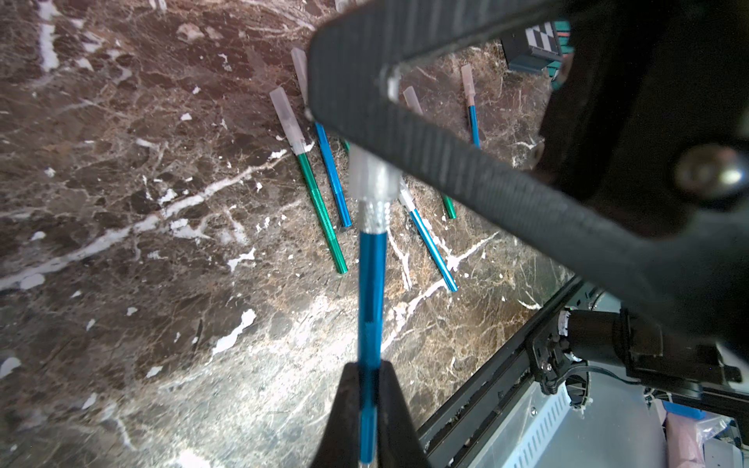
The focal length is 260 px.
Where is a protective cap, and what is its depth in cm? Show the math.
Position in the image: (290, 124)
Endpoints: (275, 89), (301, 153)
Span in pixels = √((301 − 275)² + (153 − 89)²) = 69 px
Real span ≈ 5.0 cm
Depth = focal length × real span ÷ span in pixels = 260 × 5.0 ÷ 69 = 18.8 cm
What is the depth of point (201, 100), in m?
0.18
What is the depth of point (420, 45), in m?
0.04
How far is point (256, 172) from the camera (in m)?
0.19
